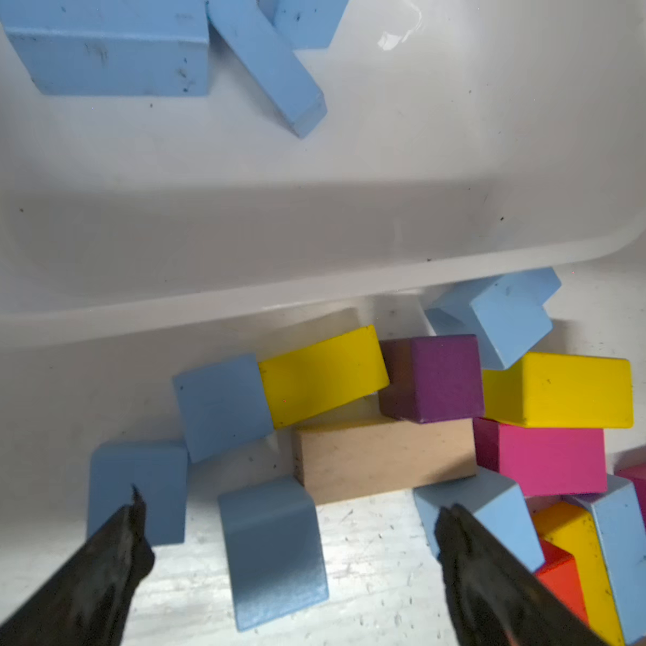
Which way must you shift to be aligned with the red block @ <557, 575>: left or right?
right
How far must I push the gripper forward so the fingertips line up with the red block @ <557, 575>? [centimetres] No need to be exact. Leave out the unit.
2
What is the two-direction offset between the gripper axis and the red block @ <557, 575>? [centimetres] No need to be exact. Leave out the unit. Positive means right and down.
[10, 6]
